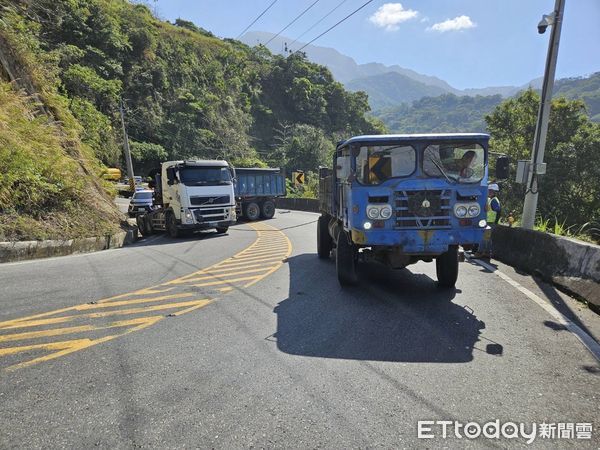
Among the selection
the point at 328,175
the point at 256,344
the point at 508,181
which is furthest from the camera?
the point at 508,181

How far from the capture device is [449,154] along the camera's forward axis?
6.31 m

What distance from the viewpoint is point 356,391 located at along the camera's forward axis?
346cm

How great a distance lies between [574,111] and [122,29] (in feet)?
159

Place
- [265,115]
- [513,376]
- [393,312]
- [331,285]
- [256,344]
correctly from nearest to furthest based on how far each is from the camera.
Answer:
[513,376] → [256,344] → [393,312] → [331,285] → [265,115]

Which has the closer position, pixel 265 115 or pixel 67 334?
pixel 67 334

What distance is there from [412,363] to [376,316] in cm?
145

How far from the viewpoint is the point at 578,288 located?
6402 mm

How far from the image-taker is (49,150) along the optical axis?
12852 mm

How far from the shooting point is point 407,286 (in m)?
7.13

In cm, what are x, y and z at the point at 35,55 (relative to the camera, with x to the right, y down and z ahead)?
(-1080, -692, 1694)

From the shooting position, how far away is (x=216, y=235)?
53.6 ft

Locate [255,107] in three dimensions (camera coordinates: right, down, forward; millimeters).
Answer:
(-8021, -21178, 74750)

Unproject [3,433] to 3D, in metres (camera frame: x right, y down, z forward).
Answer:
(-2.03, 1.43, 2.85)

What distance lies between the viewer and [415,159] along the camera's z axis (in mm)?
6297

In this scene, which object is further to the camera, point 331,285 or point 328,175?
point 328,175

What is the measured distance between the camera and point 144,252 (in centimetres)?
1162

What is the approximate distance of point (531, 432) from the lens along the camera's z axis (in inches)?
116

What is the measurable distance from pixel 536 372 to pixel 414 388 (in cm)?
127

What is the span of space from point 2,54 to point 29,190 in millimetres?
6668

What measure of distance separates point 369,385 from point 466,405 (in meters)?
0.78

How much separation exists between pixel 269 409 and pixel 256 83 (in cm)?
8142

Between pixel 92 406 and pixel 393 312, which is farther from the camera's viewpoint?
pixel 393 312
